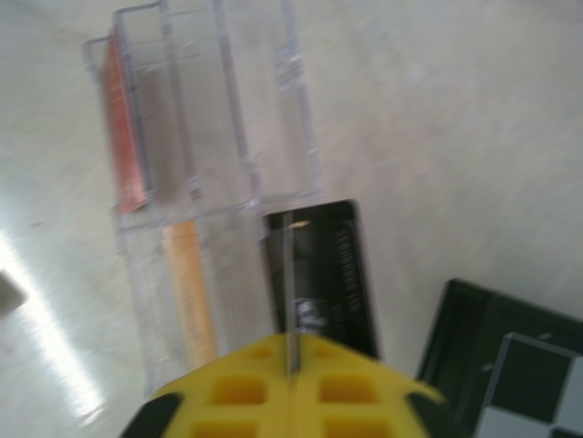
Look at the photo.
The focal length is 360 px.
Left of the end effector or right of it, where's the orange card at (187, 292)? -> Left
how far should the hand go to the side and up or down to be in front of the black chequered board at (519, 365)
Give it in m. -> Right by 0.123 m, then down by 0.082 m
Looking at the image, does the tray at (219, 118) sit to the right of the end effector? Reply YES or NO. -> NO
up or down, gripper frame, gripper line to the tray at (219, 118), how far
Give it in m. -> Up by 0.031 m
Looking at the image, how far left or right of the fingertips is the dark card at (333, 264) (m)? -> Right by 0.014 m
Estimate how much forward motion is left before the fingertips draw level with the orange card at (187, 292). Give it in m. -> ~0.105 m
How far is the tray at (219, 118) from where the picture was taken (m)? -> ~0.218 m
